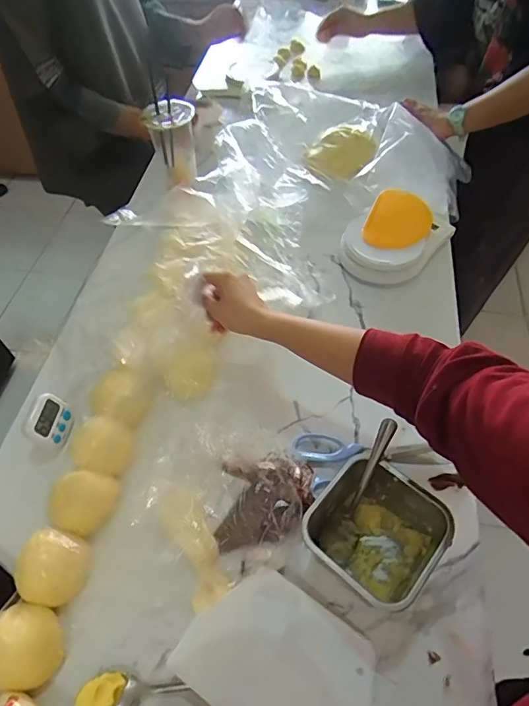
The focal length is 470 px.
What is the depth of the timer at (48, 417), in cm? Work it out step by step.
Opposite edges: (61, 399), (39, 443)
Physical size ≈ 6.3 cm
Size in the image = √((61 − 39)² + (443 − 399)²) = 49 px
Distance = focal length × physical size / size in the image = 470 × 6.3 / 49 = 60.4 cm
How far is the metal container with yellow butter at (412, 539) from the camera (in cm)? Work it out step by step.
Opposite edges: (323, 490), (430, 576)
Physical size ≈ 14.2 cm
Size in the image = √((430 − 323)² + (576 − 490)²) = 137 px
Distance = focal length × physical size / size in the image = 470 × 14.2 / 137 = 48.7 cm
